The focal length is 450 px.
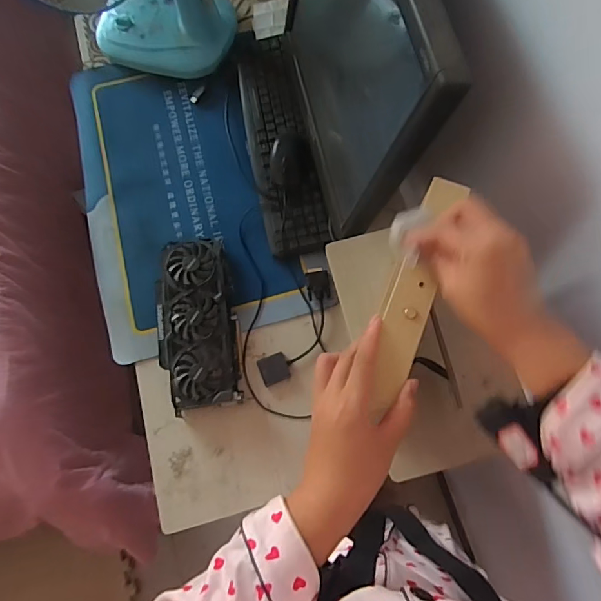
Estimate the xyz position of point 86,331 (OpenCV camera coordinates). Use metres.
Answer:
(-0.598, 0.083, 1.284)

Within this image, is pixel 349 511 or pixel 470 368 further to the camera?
pixel 470 368

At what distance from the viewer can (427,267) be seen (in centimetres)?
39.6

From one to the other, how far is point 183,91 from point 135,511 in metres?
0.956

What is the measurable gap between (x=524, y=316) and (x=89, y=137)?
859 millimetres

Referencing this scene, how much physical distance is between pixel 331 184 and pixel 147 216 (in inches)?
13.69

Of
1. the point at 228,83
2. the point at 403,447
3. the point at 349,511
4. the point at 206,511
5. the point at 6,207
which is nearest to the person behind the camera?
the point at 349,511

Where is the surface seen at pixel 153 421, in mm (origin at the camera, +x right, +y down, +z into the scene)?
(-231, 190, 729)

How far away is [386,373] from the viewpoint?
37.9 cm

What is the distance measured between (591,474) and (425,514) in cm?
124.5

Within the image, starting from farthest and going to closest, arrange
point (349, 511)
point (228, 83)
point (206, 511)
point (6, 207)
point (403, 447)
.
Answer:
point (6, 207), point (228, 83), point (206, 511), point (403, 447), point (349, 511)

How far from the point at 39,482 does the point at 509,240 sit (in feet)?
3.367

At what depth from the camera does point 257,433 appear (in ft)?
2.456

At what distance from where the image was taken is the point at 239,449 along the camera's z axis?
0.736 metres

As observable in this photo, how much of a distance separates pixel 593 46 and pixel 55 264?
4.113 ft

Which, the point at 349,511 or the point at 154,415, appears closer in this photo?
the point at 349,511

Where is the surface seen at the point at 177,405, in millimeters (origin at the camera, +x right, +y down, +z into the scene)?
(-193, 165, 724)

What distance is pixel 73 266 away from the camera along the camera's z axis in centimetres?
130.7

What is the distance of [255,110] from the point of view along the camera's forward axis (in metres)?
0.840

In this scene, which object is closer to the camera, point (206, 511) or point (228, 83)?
point (206, 511)

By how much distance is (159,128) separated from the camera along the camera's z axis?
0.869 m

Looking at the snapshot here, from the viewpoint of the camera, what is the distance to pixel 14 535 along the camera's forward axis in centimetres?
149.6

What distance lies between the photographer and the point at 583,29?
0.429m
